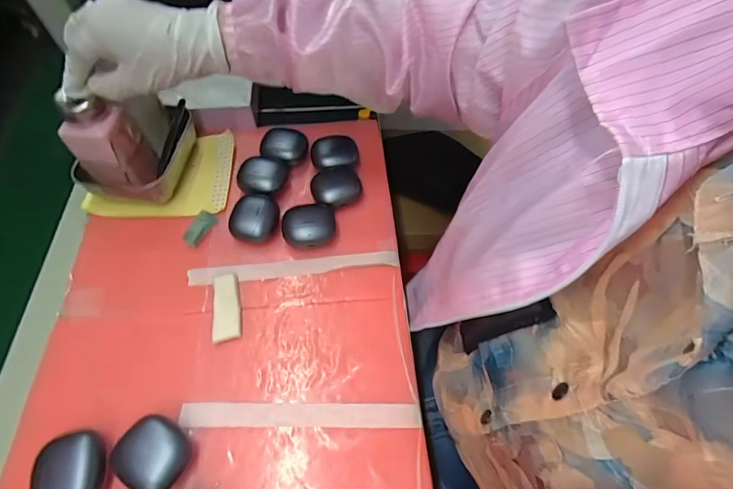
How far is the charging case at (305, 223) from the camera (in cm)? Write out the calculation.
Edge pixels: (281, 226), (336, 226)
Real size ≈ 6.0 cm
Size in pixels = 336 - 281 = 55 px
Focal length ≈ 390 px
Depth = focal length × real size / size in pixels = 390 × 6.0 / 55 = 42.5 cm
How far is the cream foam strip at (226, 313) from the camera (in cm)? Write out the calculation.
Edge pixels: (226, 273), (226, 341)
Real size ≈ 6.7 cm
Size in pixels = 341 - 273 = 68 px
Depth = focal length × real size / size in pixels = 390 × 6.7 / 68 = 38.4 cm
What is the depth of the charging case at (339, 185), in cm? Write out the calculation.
Edge pixels: (310, 187), (362, 187)
Real size ≈ 6.1 cm
Size in pixels = 362 - 310 = 52 px
Depth = focal length × real size / size in pixels = 390 × 6.1 / 52 = 45.8 cm
